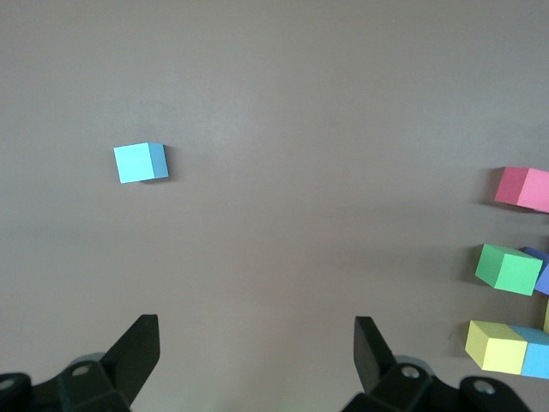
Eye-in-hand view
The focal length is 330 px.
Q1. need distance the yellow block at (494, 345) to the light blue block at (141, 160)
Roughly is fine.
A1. About 66 centimetres.

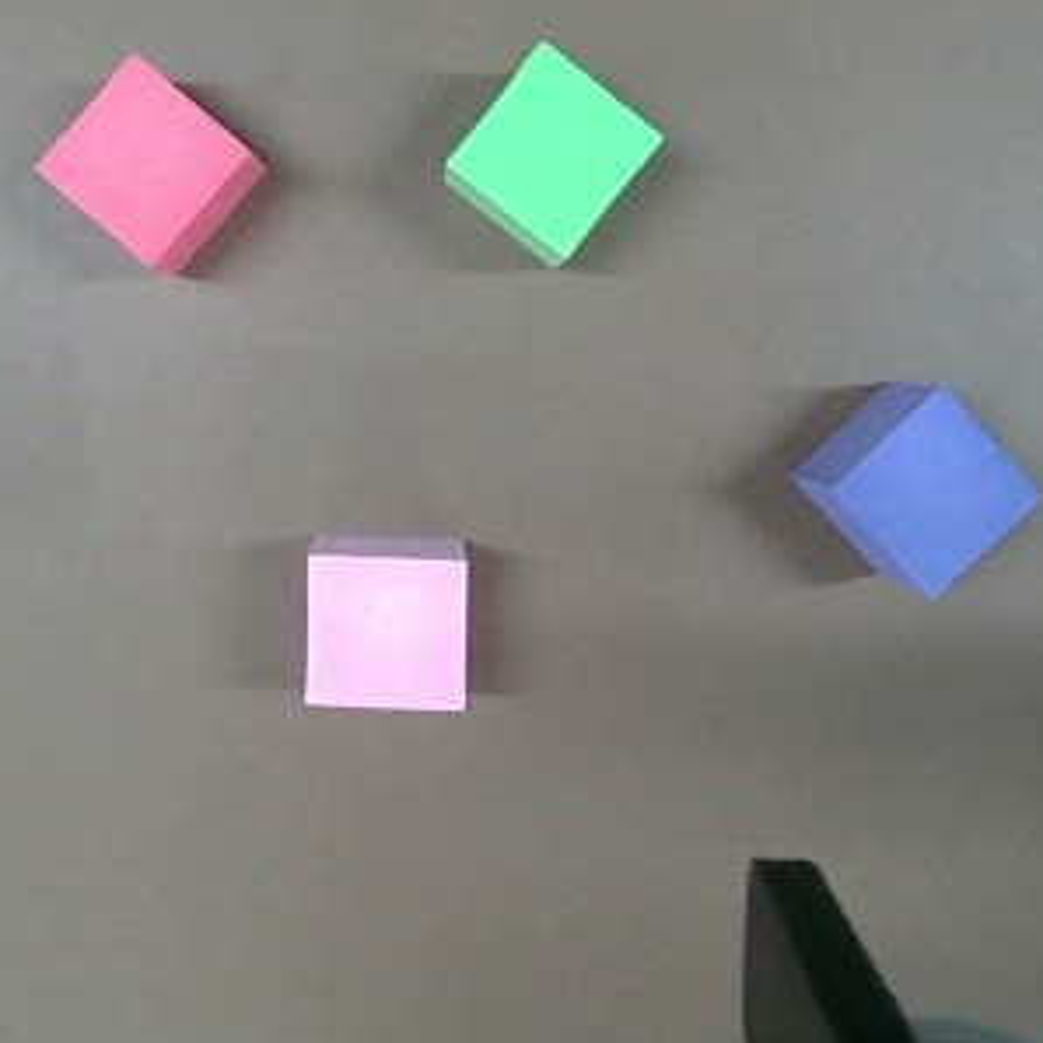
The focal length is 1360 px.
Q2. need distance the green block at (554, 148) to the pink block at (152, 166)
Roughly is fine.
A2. About 15 centimetres.

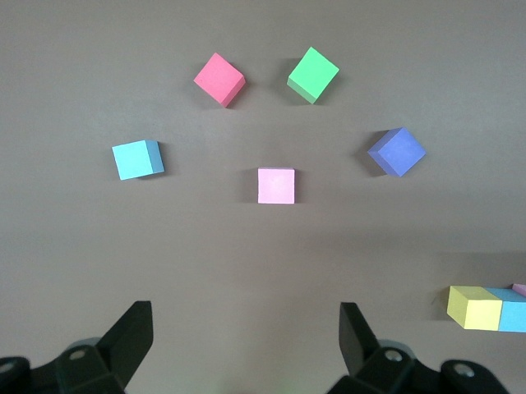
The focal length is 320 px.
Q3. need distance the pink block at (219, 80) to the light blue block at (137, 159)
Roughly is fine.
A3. About 20 centimetres.

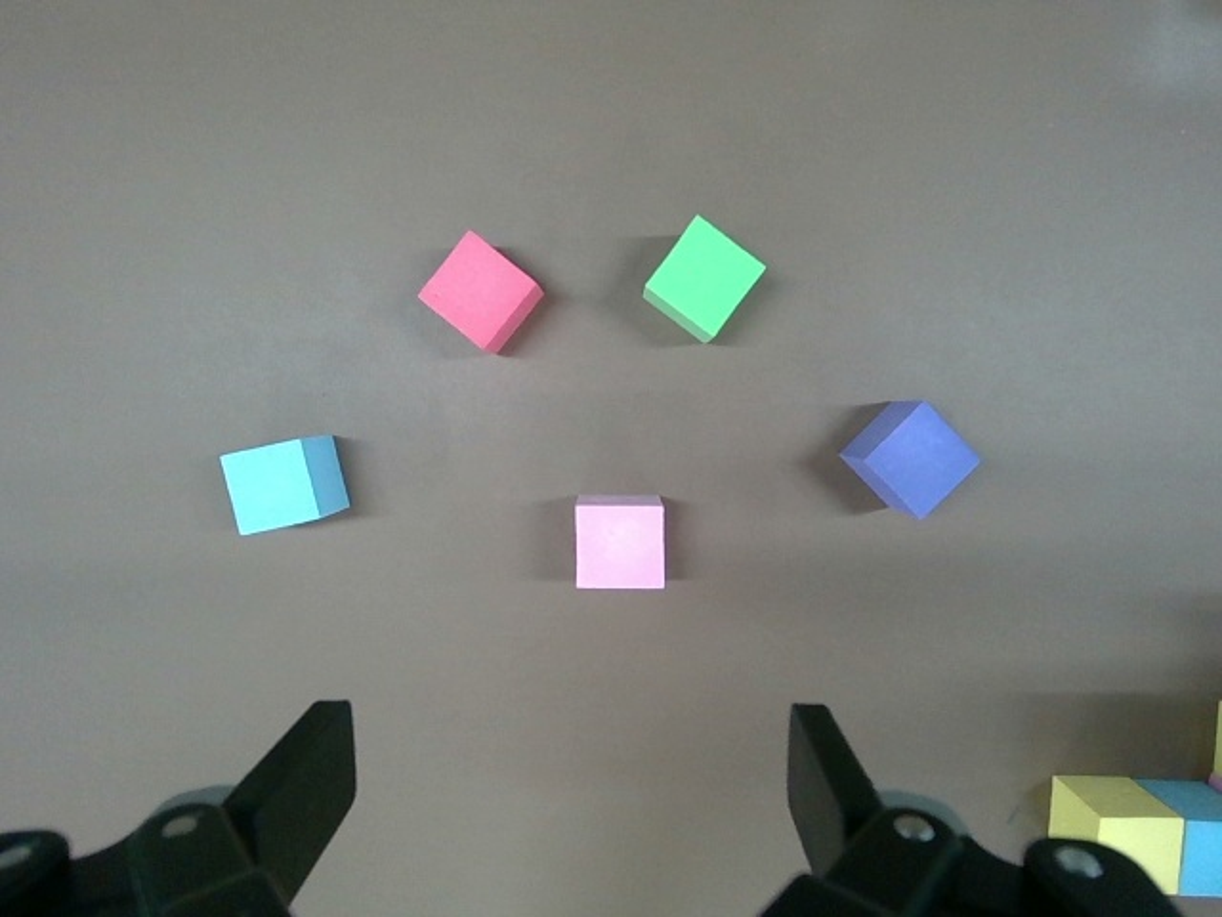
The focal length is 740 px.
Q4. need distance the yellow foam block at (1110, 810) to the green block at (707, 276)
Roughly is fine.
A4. About 50 centimetres.

